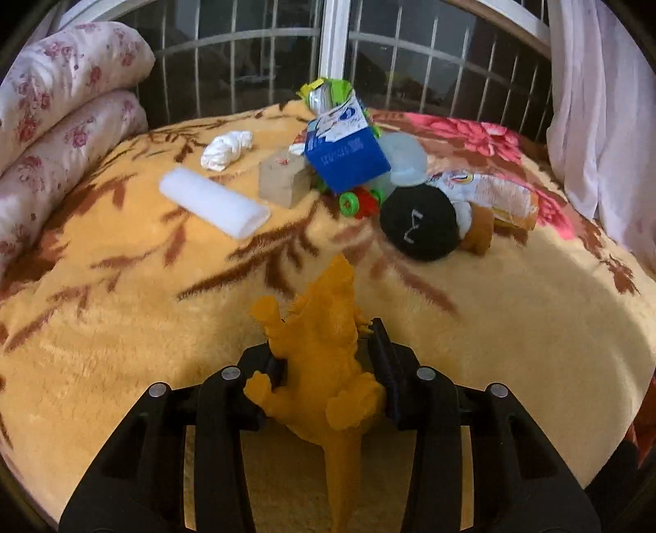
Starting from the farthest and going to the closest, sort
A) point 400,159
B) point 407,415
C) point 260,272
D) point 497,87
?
point 497,87 → point 400,159 → point 260,272 → point 407,415

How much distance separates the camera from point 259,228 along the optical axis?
186 mm

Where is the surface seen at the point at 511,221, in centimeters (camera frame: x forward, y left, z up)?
(19.8, -17.8, 4.5)

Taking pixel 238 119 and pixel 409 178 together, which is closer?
pixel 409 178

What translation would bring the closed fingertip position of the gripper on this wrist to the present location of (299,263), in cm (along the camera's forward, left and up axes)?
(3.4, 1.9, 3.7)

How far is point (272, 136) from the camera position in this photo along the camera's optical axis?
34.3 centimetres

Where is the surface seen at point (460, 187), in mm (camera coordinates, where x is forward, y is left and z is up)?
(217, -129, 79)

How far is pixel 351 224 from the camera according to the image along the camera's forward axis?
0.206 m

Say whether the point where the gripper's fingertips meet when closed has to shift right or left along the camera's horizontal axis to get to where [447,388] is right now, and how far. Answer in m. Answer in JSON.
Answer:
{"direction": "right", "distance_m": 0.038}

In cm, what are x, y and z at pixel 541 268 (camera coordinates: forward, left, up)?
(19.3, -21.9, -0.1)

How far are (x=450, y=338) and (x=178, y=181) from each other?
238 millimetres

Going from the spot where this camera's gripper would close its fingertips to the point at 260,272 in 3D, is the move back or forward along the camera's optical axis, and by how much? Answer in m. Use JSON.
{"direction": "forward", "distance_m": 0.023}

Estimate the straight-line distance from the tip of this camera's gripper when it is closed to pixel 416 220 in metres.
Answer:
0.096

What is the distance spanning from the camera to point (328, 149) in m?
0.169

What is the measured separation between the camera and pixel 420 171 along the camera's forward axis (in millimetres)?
204

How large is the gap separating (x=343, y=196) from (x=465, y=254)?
0.115 m

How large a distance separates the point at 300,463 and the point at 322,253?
0.131 metres

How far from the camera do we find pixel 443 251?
0.173m

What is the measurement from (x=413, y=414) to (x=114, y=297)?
6.65 inches

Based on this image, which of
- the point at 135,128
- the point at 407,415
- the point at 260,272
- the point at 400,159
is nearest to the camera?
the point at 407,415

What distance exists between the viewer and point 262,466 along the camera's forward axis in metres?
0.069

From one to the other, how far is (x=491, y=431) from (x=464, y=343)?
6.9cm

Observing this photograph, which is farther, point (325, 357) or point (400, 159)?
point (400, 159)

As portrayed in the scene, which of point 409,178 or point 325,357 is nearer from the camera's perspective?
point 325,357

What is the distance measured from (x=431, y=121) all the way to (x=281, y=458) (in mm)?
671

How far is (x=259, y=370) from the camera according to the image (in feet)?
0.254

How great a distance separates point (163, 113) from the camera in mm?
526
